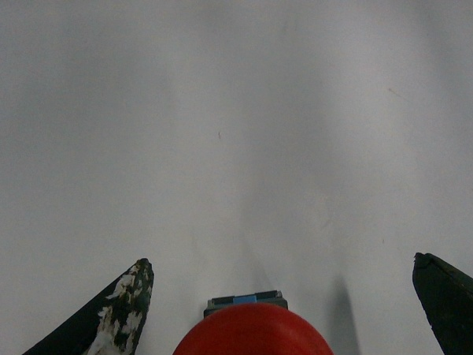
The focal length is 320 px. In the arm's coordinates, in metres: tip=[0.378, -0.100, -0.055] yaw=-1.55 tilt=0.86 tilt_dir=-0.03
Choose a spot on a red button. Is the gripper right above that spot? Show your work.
Red button: at (253, 343)
Spot straight below the gripper: (277, 275)
Error right in the image ≈ -0.012 m
Error up in the image ≈ -0.019 m
Image right, in the arm's axes = (cos(yaw), sin(yaw)) = (cos(-1.55), sin(-1.55)) = (0.021, -1.000)
Image up, in the arm's axes = (-sin(yaw), cos(yaw)) = (1.000, 0.021)
Move = error right * image right + error up * image up = -0.012 * (0.021, -1.000) + (-0.019) * (1.000, 0.021) = (-0.019, 0.012) m
New position = tip + move = (0.378, -0.100) + (-0.019, 0.012) = (0.359, -0.088) m
Length of the move = sqrt((-0.019)^2 + 0.012^2) = 0.022 m
Lined up (within 0.02 m)? 0.022 >= 0.02, so no
